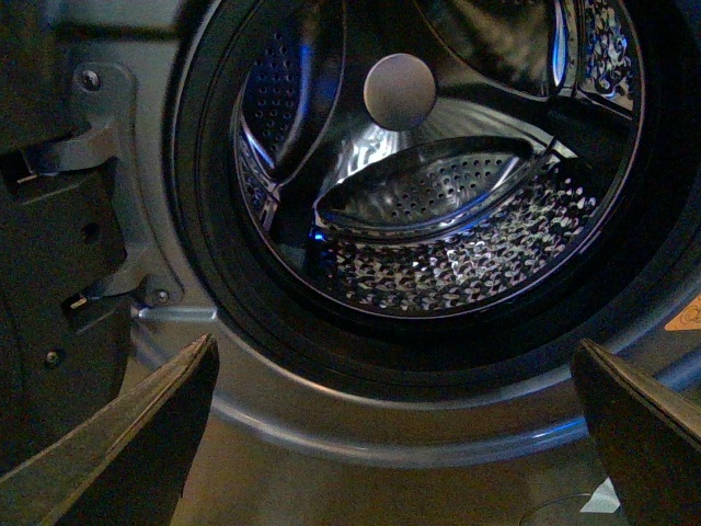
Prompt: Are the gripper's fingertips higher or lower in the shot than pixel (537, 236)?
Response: Lower.

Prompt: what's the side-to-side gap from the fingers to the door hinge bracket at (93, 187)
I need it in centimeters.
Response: 14.7 centimeters to the left.

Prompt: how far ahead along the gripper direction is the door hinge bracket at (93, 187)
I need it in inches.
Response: Approx. 5.6 inches.

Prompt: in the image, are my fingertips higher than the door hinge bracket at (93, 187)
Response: No.

